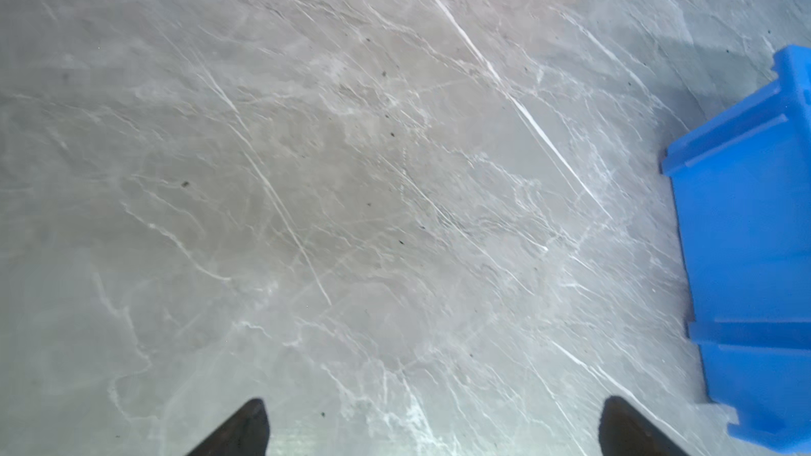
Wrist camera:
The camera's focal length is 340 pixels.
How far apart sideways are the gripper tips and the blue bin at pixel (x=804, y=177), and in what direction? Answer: 22.9 cm right
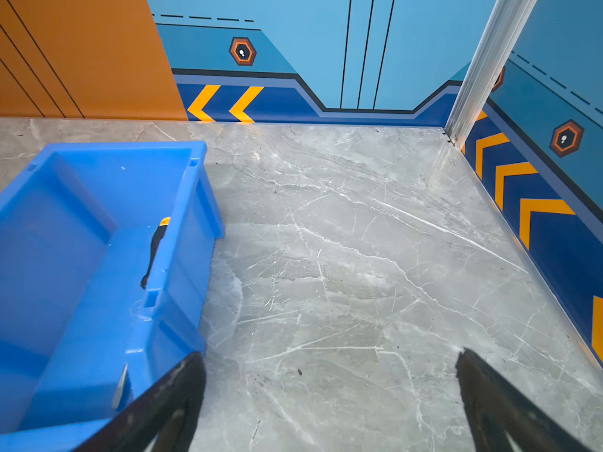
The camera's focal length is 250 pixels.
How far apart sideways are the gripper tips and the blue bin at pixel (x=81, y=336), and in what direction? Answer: 24.1 cm left
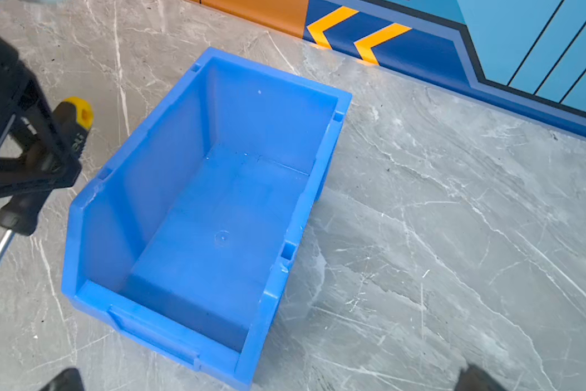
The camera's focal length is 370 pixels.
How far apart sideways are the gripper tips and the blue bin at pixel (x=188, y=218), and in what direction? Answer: 8.0 cm left
